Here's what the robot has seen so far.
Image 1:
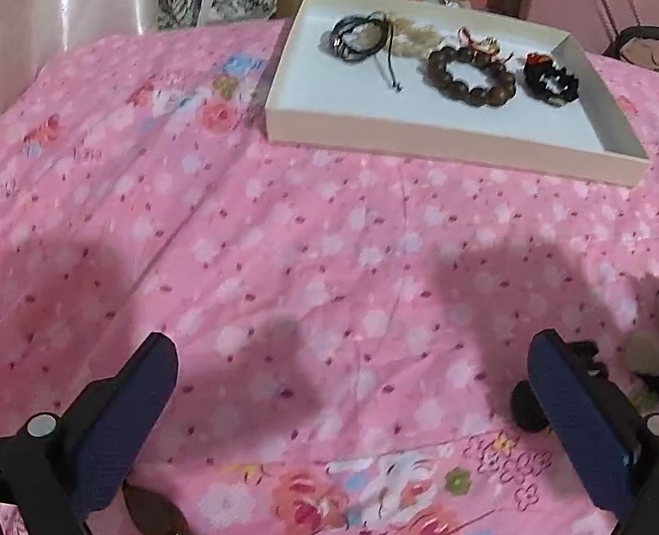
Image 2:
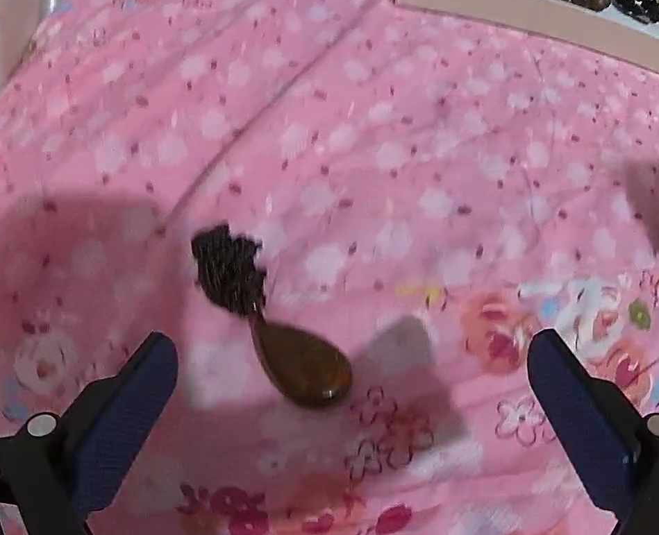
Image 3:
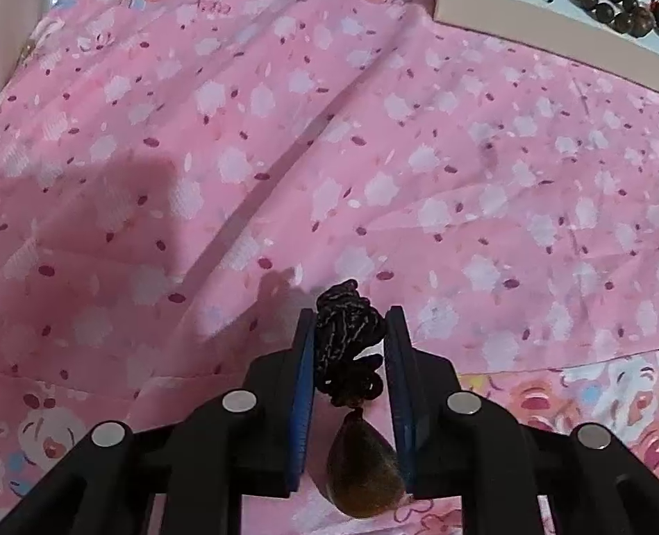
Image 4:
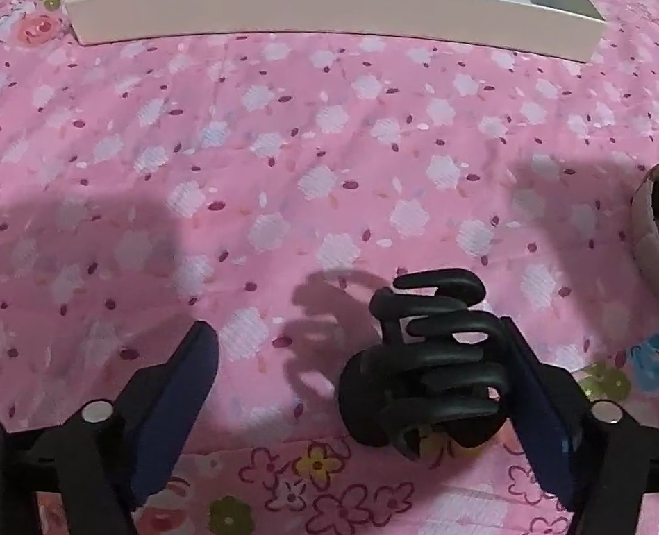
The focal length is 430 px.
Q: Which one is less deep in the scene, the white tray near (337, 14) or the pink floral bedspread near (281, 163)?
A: the pink floral bedspread
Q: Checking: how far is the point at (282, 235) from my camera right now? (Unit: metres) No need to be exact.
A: 0.15 meters
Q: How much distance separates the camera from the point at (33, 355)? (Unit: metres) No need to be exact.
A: 0.13 meters
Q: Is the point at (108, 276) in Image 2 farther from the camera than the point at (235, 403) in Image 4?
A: yes
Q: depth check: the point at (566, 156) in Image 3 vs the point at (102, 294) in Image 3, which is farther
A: the point at (566, 156) in Image 3
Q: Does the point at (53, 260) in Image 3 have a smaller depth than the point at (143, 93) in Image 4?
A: yes
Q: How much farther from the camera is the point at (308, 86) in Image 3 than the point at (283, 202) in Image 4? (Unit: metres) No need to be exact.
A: 0.05 meters
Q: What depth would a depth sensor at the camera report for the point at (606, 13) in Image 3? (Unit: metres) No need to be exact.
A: 0.26 meters
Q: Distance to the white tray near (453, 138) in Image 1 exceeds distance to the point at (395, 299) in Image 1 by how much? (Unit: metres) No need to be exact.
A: 0.05 meters
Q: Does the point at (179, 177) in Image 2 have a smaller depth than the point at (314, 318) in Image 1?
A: yes
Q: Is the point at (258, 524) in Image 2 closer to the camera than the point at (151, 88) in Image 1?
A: yes
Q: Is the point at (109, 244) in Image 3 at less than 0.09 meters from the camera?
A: no
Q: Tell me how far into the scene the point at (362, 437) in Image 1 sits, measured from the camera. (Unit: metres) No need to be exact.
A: 0.20 meters
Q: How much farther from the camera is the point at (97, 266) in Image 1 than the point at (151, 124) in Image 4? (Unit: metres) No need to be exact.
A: 0.06 meters
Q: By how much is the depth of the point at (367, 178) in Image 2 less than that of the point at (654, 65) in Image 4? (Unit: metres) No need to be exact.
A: 0.03 meters
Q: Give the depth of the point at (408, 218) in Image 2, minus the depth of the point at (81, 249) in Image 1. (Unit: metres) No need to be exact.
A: -0.05 meters
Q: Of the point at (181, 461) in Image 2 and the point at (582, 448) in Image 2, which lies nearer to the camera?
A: the point at (582, 448) in Image 2
